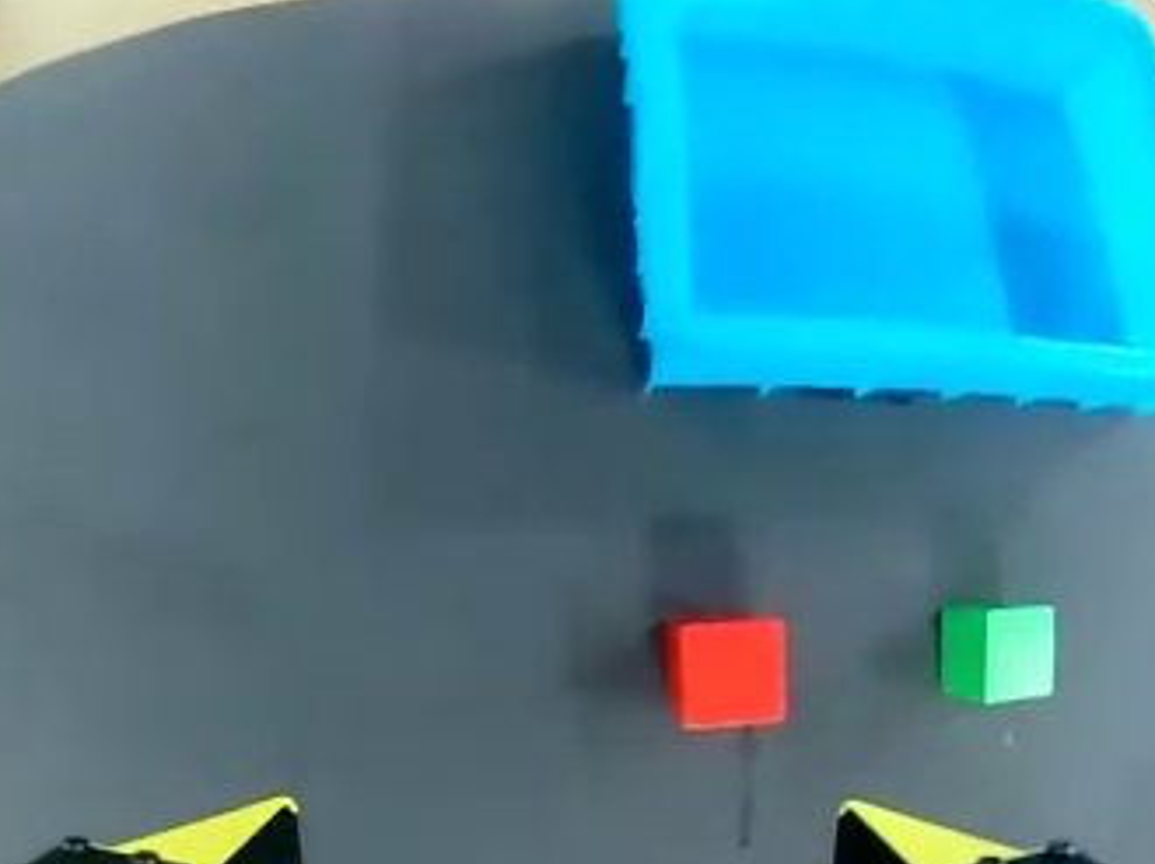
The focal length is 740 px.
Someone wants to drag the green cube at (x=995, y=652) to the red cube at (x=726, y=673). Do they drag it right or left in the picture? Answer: left
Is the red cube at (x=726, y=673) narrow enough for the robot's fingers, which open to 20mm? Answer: no
